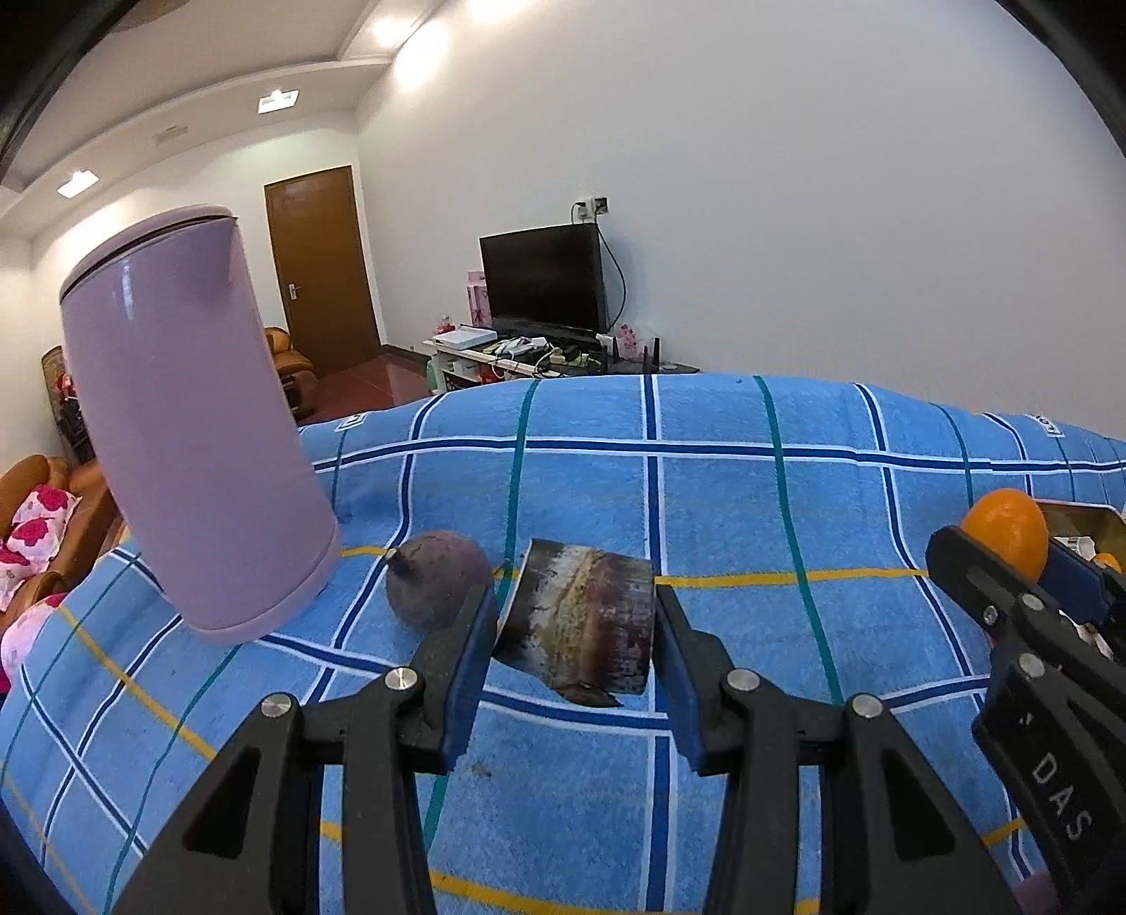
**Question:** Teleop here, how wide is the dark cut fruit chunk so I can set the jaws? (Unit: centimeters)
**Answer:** 3.5cm

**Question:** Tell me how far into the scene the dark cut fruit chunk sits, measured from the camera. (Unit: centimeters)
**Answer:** 9.5cm

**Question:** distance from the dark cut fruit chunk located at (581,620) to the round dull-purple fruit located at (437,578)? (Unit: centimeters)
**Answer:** 9.8cm

